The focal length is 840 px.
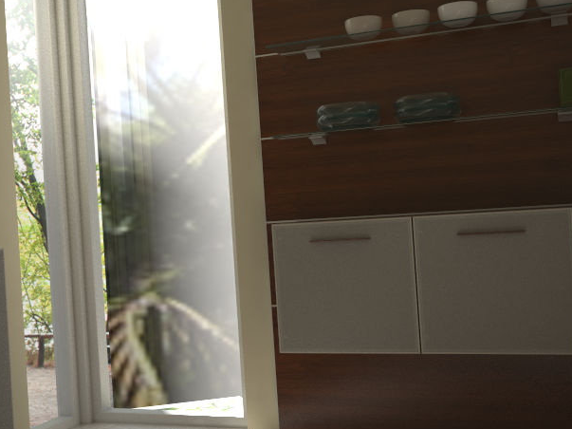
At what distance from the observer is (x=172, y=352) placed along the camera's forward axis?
4447 millimetres

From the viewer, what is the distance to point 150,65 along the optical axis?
444 centimetres

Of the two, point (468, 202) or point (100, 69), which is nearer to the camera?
point (468, 202)

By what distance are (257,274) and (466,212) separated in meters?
1.06

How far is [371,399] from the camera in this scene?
396 centimetres

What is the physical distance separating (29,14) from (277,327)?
82.0 inches

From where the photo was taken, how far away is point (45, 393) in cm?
428

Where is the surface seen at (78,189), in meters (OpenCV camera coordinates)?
(-1.15, -0.14, 4.57)

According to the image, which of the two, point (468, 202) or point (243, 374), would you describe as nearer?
point (468, 202)

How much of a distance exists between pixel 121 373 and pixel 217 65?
5.69 ft

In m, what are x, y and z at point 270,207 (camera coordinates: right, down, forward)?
(-0.07, -0.03, 4.09)

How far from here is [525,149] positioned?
3.72 m

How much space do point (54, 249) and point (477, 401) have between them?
226 cm

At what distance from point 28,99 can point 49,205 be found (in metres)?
0.57

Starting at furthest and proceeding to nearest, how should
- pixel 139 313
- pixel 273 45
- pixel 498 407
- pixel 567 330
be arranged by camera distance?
1. pixel 139 313
2. pixel 273 45
3. pixel 498 407
4. pixel 567 330

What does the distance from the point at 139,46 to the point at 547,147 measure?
214cm

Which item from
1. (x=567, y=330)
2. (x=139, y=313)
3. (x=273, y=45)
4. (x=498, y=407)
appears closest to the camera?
(x=567, y=330)

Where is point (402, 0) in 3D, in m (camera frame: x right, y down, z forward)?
(0.53, -0.97, 3.87)

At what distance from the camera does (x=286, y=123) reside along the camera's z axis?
13.3ft

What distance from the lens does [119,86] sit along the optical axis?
451 centimetres

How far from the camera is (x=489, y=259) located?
3.44 m

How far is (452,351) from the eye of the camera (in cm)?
350

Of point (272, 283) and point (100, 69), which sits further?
point (100, 69)
